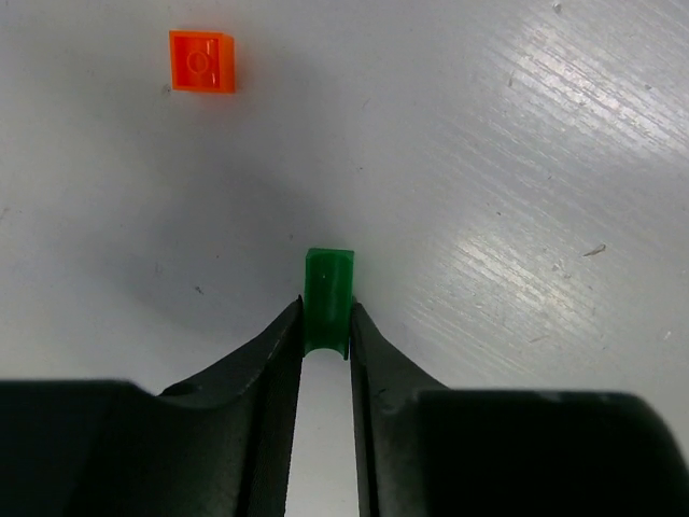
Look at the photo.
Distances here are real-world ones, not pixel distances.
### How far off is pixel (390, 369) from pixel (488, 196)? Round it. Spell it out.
seven centimetres

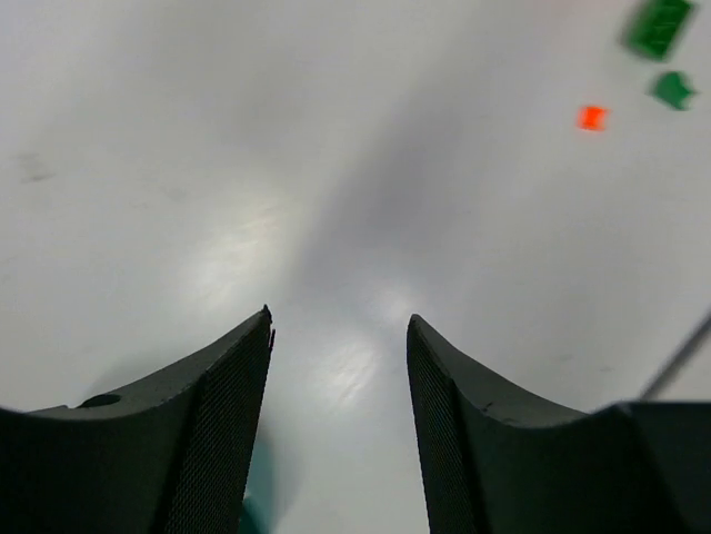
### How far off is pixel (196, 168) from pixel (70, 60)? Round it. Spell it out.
eleven centimetres

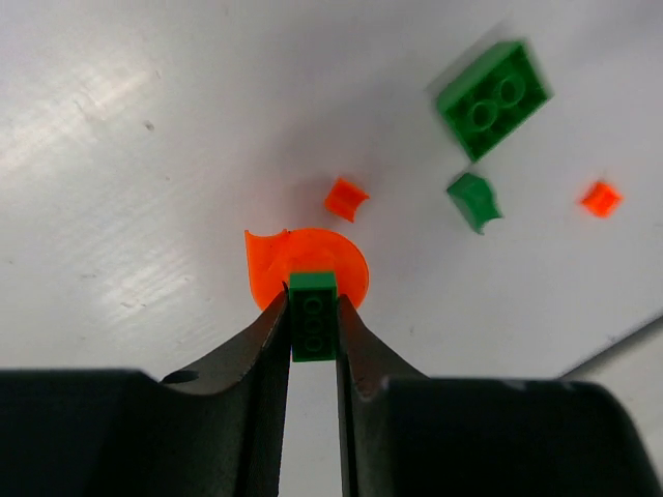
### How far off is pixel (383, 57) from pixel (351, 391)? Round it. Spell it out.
seventeen centimetres

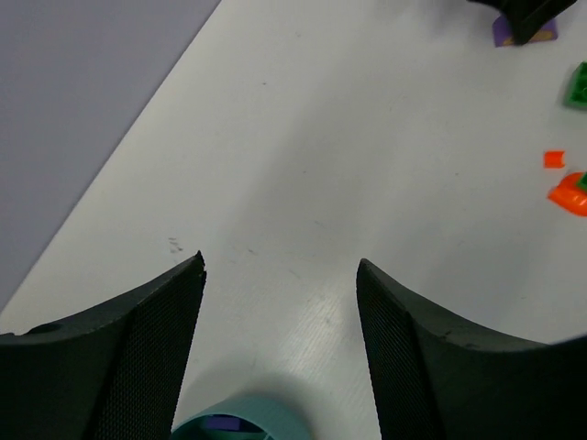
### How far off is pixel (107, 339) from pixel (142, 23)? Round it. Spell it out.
forty-eight centimetres

